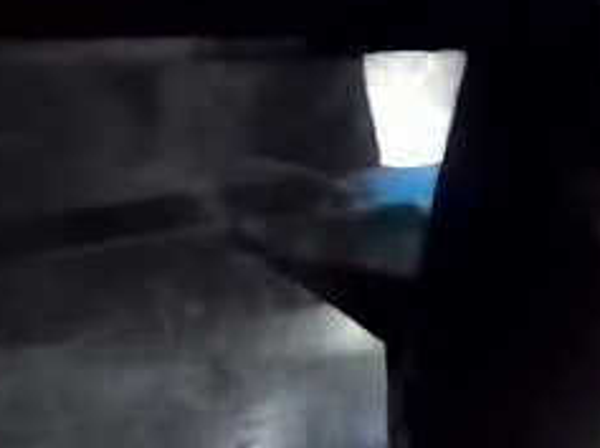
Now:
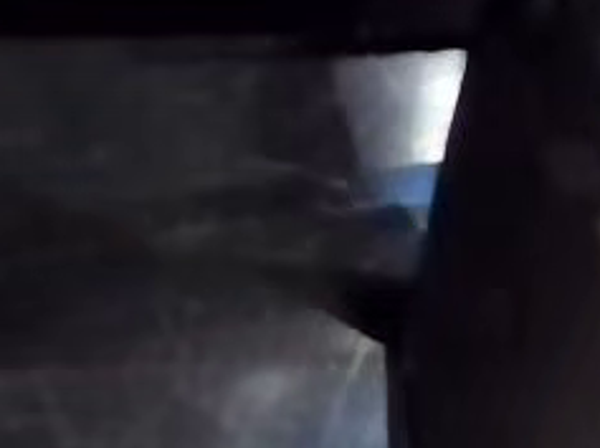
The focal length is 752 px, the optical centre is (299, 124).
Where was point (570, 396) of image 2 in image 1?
on the gripper
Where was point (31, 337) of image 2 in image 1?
moved
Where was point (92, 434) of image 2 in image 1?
moved
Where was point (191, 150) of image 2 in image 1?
moved
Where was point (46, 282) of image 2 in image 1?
moved
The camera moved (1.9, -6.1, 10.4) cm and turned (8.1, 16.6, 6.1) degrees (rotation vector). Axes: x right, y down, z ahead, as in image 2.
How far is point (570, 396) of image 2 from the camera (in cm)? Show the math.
Match in image 1: it moves with the camera, so can't triangulate
Depth ~ 6.2 cm
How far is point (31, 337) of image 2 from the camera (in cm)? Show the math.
Match in image 1: it moved, so can't triangulate
Depth ~ 9.4 cm
